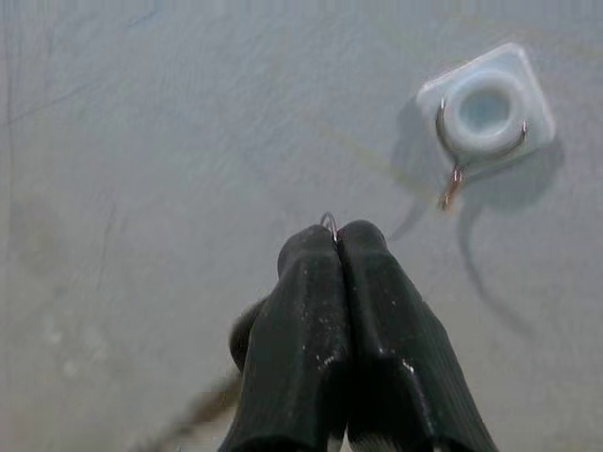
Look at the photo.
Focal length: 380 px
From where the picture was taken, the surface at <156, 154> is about 8.2 in away.
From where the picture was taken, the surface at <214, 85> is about 7.6 in away.
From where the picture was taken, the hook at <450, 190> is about 6.4 in away.
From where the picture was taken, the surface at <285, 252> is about 3.6 in away.
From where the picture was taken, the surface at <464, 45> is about 5.9 in away.
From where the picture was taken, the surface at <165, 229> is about 8.5 in away.
